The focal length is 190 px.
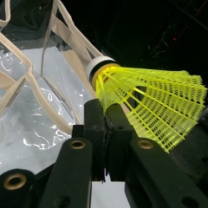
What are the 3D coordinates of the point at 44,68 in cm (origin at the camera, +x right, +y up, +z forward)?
(-15.8, 9.3, 48.7)

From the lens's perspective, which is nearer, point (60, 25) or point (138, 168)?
point (138, 168)

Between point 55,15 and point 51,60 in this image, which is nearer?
point 55,15

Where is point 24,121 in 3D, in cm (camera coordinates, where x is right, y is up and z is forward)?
(-16.5, -3.5, 37.8)

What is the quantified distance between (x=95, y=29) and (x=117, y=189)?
4.457 ft

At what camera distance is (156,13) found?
149.5cm

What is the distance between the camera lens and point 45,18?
0.35m

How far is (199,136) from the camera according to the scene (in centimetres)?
153.4

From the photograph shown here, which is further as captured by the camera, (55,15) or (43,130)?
(43,130)

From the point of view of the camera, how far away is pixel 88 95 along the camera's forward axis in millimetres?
494

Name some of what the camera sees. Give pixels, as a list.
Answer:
- neon-yellow shuttlecock (143,101)

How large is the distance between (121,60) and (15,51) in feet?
4.86

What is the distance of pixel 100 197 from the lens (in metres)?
0.34

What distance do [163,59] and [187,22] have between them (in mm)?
932

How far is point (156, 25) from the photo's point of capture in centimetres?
155.3

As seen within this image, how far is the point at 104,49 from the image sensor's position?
158.1 cm

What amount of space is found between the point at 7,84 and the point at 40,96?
3.44 inches

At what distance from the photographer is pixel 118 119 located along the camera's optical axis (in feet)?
0.29
